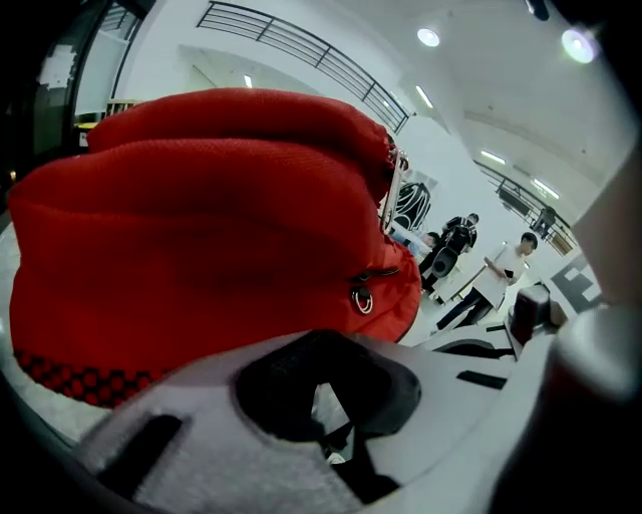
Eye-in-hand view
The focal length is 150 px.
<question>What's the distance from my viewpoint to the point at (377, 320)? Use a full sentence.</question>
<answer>The point at (377, 320) sits 14.5 centimetres from the camera.</answer>
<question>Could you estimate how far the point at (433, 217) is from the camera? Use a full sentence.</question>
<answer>From the lens, the point at (433, 217) is about 277.4 centimetres away.</answer>
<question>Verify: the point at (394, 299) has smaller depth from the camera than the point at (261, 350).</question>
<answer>no</answer>
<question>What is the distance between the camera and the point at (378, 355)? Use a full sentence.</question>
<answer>The depth at the point at (378, 355) is 6.5 centimetres.</answer>
